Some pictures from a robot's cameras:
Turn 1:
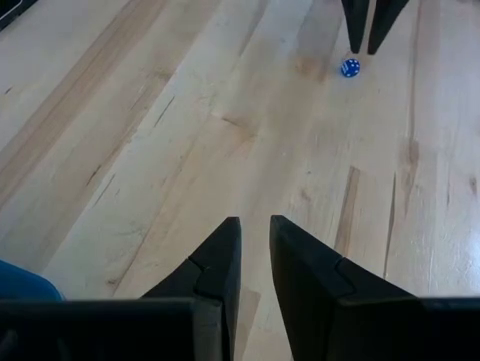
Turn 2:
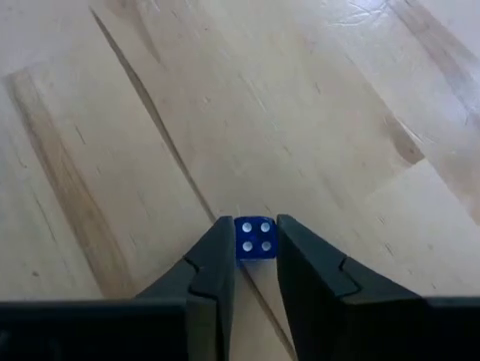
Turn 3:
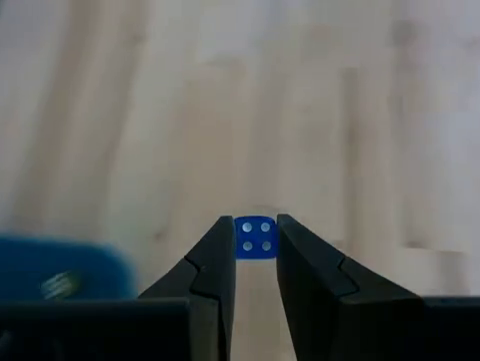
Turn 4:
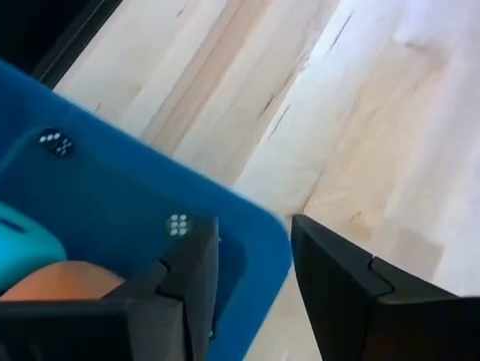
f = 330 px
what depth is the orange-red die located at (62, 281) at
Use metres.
0.123
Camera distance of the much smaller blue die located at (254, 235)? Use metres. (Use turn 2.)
0.108
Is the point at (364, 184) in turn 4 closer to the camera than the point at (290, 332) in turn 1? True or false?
False
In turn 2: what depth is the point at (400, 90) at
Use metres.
0.140
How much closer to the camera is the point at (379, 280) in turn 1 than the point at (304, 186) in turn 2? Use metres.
0.059
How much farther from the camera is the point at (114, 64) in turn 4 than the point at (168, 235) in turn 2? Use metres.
0.110
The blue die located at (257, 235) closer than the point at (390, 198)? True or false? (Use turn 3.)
True
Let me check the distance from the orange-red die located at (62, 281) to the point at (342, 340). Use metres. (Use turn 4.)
0.105
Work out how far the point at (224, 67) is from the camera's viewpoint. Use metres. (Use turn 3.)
0.281
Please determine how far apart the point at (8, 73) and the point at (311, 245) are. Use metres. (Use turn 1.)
0.276
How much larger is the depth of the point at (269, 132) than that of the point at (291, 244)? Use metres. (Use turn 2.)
0.045
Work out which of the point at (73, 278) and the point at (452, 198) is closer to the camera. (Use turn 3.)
point at (73, 278)
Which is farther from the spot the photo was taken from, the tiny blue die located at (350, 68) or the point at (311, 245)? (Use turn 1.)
tiny blue die located at (350, 68)
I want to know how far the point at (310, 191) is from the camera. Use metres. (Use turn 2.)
0.124
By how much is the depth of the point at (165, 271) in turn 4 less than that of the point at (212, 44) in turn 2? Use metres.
0.069
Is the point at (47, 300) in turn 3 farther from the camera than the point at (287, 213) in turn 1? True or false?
False
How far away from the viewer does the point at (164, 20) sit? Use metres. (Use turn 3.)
0.293
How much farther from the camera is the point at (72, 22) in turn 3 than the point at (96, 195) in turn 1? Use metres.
0.062
